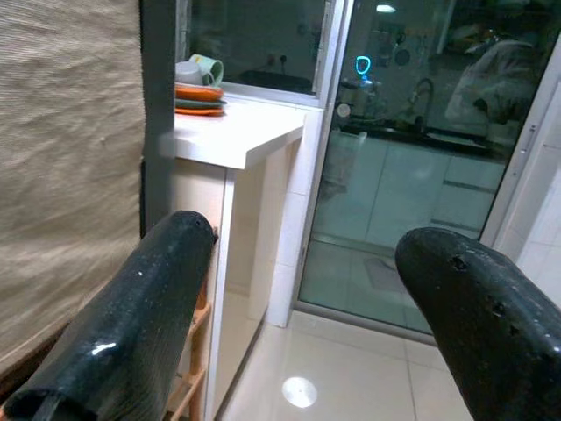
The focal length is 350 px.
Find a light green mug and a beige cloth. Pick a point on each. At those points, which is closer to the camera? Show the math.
Light green mug: pixel (211, 67), depth ≈ 93.2 cm
Beige cloth: pixel (73, 107), depth ≈ 30.1 cm
Depths: 30.1 < 93.2
Closer to the camera: beige cloth
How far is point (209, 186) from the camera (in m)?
0.64
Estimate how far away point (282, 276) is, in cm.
114.2
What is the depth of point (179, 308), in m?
0.08
